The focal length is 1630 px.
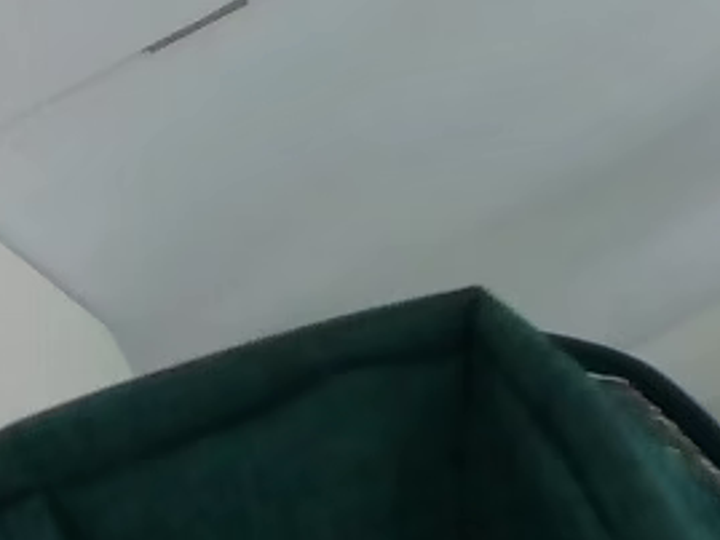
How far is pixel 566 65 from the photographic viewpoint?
30.31 inches

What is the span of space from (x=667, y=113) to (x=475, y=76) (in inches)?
6.77

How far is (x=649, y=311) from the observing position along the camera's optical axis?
1.194 meters

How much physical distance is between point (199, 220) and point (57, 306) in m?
0.076

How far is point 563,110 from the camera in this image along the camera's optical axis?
2.663 ft

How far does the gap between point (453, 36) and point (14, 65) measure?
19.8 centimetres

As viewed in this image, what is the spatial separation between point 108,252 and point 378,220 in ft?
0.508

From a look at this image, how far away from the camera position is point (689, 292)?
1.195 meters

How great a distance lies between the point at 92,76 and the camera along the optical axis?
614mm

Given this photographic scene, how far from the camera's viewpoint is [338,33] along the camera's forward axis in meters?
0.658

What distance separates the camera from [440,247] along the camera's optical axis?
909 millimetres

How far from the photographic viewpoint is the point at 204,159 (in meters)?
0.707

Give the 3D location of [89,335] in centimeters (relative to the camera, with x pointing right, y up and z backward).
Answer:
(-12.9, -3.1, -77.8)

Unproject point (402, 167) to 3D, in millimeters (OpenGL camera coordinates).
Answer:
(21, 50, -796)

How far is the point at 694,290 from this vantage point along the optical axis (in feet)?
3.918

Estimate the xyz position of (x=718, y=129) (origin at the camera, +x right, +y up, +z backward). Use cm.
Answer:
(20.2, 7.9, -92.4)

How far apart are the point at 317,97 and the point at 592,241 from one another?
0.352 meters
